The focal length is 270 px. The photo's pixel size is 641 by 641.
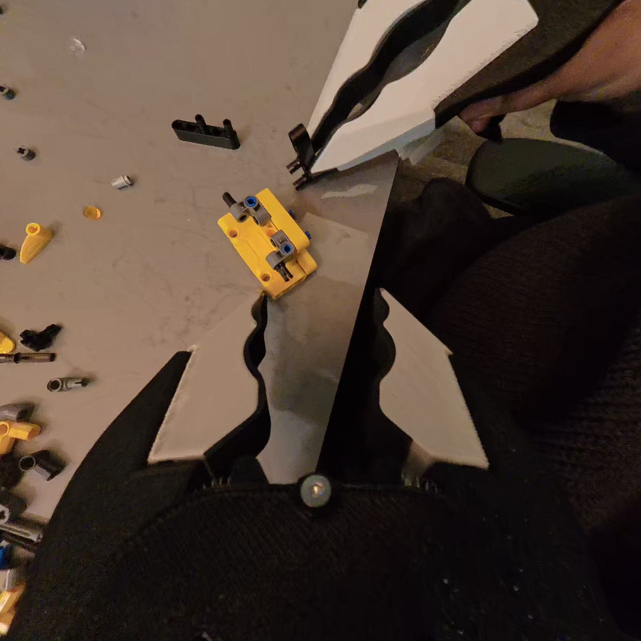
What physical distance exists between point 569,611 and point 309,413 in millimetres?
115

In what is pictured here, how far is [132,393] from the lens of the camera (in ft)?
0.473

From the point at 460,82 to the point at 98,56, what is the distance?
22.6cm

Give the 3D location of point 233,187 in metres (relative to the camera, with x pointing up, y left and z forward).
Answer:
(0.083, 0.054, 0.166)

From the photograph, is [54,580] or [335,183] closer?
[54,580]

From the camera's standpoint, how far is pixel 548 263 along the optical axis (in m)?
0.160

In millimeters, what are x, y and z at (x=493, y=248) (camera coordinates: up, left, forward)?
(52, -124, 193)

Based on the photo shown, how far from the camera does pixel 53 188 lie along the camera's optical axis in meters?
0.160

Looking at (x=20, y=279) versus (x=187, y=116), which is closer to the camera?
(x=20, y=279)

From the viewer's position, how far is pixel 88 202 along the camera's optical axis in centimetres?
16.0

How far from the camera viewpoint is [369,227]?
0.546ft

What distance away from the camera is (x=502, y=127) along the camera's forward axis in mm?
1057

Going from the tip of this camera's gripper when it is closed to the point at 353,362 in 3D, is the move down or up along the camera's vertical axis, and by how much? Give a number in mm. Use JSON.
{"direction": "down", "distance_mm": 39}

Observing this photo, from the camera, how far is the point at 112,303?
151 mm

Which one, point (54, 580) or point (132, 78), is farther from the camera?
point (132, 78)

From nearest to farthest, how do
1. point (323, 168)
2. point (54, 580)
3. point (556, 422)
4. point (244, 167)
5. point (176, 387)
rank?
point (54, 580)
point (176, 387)
point (556, 422)
point (323, 168)
point (244, 167)

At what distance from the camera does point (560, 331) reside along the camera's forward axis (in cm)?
13.6

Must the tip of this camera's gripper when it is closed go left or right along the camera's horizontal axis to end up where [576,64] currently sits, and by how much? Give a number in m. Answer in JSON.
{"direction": "right", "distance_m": 0.116}

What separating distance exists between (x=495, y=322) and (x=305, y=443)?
5.00 inches

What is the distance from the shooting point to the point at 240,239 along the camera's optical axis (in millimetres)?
150

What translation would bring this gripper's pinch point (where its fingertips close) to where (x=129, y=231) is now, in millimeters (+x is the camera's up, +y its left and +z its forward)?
(38, 113, 6)

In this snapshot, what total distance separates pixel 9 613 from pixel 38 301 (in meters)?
0.146

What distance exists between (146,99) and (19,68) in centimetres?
8.2

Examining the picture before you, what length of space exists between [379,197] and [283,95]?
94 mm

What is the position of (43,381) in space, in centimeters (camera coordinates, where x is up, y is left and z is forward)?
(-3.2, 14.7, 14.3)

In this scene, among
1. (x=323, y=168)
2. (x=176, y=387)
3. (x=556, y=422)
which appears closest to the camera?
(x=176, y=387)

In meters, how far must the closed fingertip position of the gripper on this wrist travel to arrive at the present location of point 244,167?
0.096
